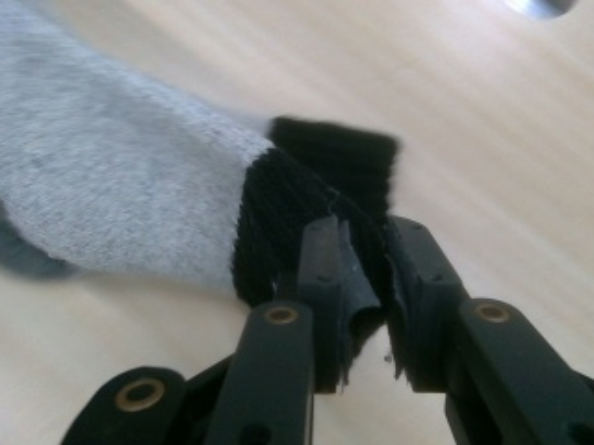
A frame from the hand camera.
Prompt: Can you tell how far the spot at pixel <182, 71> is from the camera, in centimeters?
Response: About 21.8 cm

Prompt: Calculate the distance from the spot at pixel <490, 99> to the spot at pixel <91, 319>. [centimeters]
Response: About 23.5 cm

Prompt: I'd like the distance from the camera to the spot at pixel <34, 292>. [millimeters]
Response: About 195 mm

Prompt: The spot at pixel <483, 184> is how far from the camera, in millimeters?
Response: About 209 mm

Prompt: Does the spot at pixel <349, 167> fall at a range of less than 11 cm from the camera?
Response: No

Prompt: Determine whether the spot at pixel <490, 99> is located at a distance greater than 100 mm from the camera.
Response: Yes

